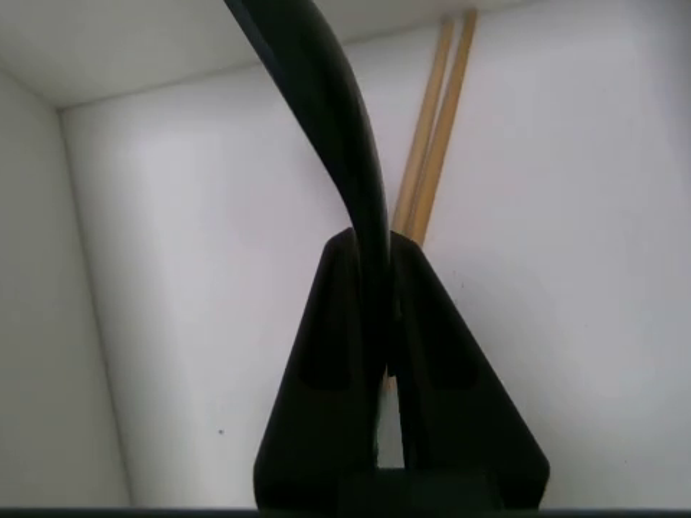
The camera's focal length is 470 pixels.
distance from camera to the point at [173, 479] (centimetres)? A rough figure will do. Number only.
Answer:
20
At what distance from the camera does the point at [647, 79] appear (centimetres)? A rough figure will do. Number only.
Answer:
19
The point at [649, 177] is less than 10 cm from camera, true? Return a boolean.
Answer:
False
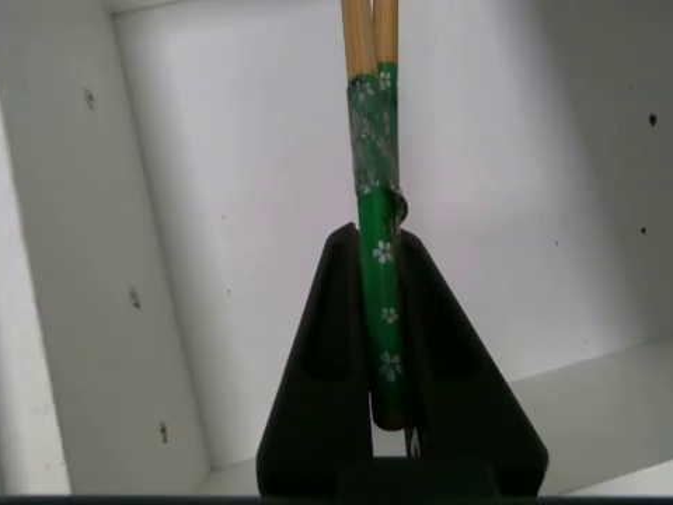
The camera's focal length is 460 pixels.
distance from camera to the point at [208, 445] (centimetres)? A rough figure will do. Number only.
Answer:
26
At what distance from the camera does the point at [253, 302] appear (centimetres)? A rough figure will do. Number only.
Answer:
27
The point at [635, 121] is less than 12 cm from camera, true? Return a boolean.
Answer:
False
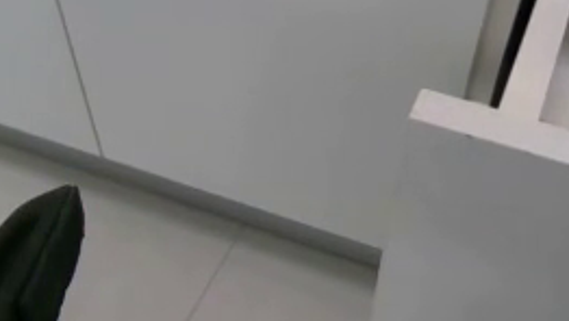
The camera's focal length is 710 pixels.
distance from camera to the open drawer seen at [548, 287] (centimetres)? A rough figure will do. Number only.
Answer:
25
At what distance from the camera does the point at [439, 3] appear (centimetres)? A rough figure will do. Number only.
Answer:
48
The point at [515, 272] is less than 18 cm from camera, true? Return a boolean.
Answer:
False
